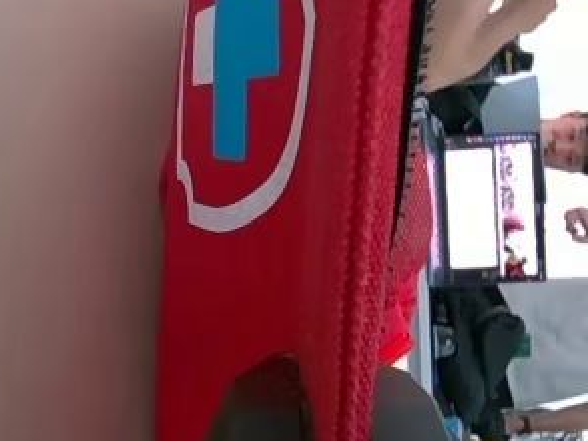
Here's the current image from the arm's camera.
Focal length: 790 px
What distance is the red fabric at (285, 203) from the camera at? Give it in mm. About 101 mm from the camera.
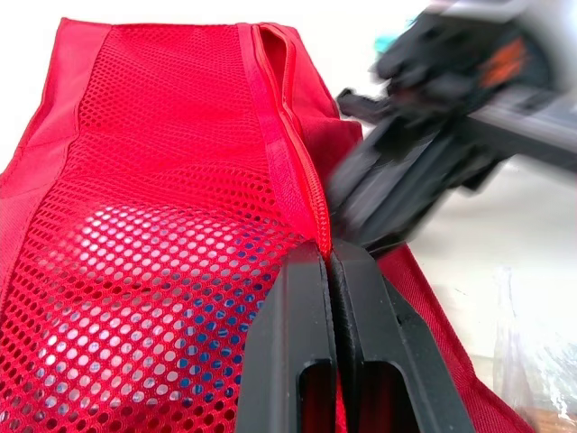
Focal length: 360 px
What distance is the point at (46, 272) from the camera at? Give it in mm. About 117 mm from the camera.
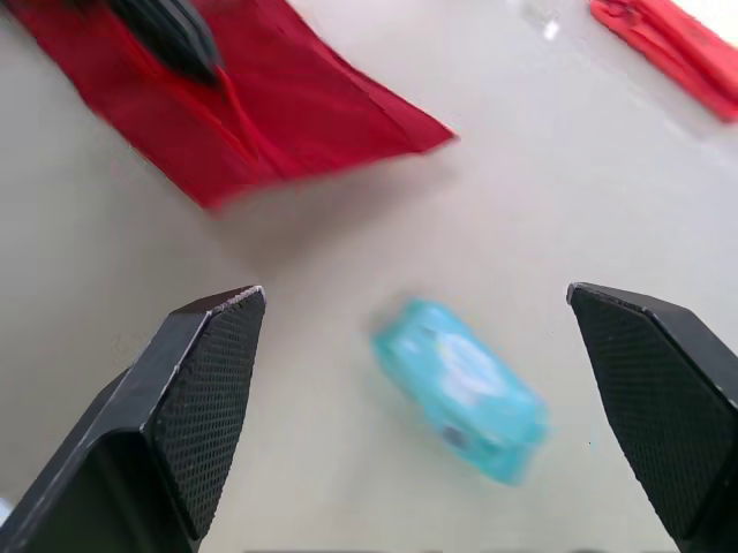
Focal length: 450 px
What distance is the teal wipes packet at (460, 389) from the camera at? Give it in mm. About 217 mm from the camera.
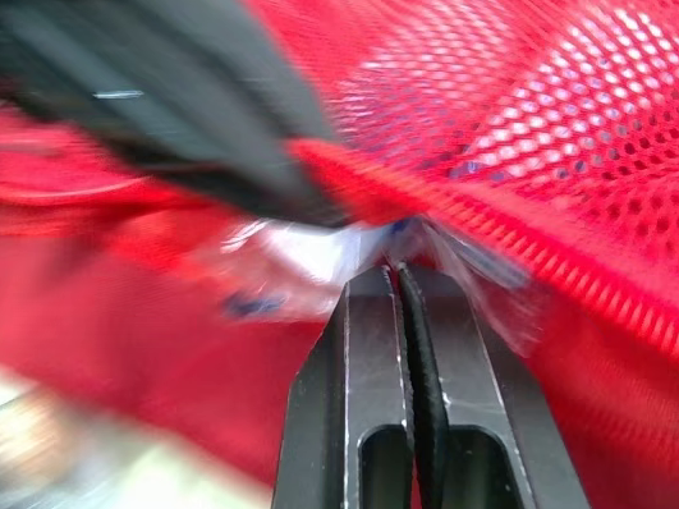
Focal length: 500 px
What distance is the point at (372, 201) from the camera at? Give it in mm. About 80 mm from the camera.
